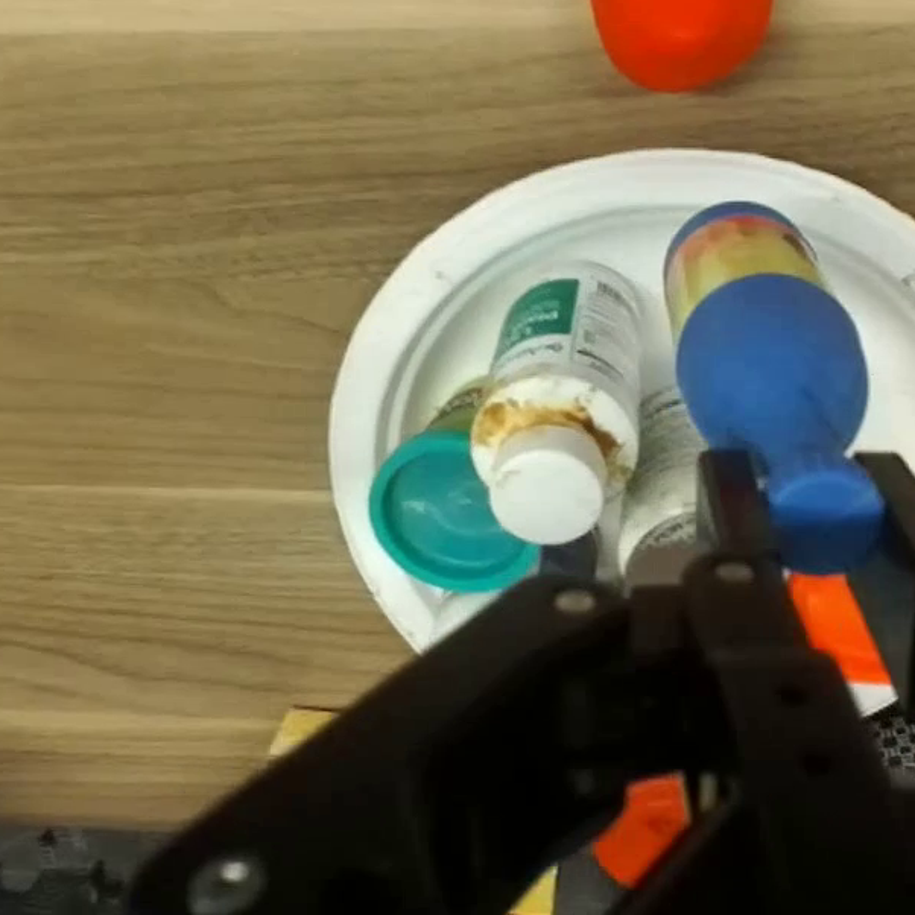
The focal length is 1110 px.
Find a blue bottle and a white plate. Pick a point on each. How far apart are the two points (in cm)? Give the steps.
Blue bottle: at (771, 365), depth ≈ 18.3 cm
White plate: at (595, 210), depth ≈ 30.5 cm
Gap in the image plane ≈ 5.3 cm
Depth gap = 30.5 − 18.3 = 12.2 cm
Distance = √(gap in the image plane² + depth gap²) = √(5.3² + 12.2²) = 13.3 cm
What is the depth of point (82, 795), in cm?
45.7
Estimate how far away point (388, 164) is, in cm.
32.6
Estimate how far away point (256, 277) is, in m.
0.35
